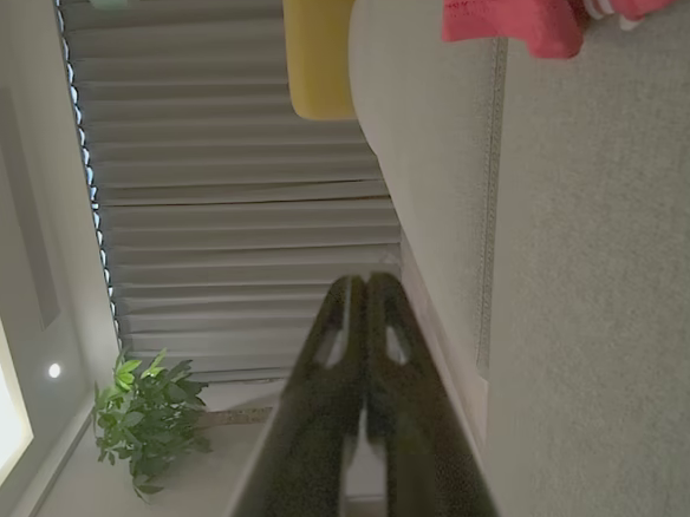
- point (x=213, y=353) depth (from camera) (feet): 14.0
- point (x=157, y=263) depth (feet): 13.1
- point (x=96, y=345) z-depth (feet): 13.7
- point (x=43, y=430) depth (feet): 12.1
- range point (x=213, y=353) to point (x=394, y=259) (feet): 4.9
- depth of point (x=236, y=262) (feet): 13.1
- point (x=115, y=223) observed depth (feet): 12.8
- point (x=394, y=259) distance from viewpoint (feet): 13.1
